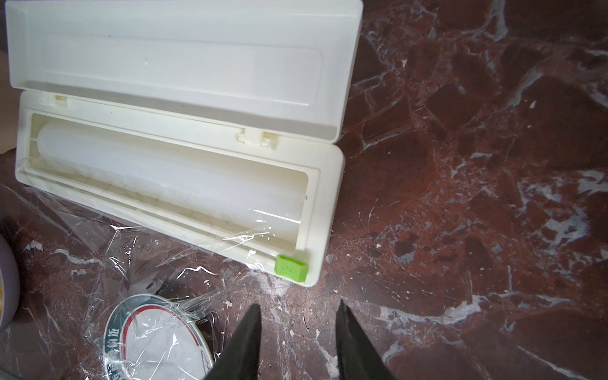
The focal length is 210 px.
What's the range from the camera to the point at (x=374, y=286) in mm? 209 mm.
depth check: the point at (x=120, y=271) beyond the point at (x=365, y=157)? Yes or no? Yes.
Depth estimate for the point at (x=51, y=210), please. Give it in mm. 340 mm.
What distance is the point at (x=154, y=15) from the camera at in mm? 165 mm.
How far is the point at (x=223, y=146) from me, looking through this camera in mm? 162 mm.
